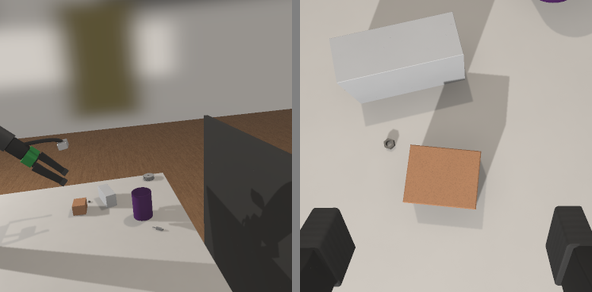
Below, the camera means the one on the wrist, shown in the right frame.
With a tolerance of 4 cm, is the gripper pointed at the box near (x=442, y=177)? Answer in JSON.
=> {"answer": false}
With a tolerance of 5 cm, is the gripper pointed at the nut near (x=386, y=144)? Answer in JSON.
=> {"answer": false}
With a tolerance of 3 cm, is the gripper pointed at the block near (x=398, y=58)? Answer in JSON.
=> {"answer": false}
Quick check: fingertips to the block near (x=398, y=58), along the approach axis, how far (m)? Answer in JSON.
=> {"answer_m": 0.16}
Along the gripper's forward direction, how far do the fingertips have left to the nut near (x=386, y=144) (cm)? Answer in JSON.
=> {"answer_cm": 15}
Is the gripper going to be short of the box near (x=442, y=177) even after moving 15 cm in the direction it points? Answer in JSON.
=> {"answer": false}
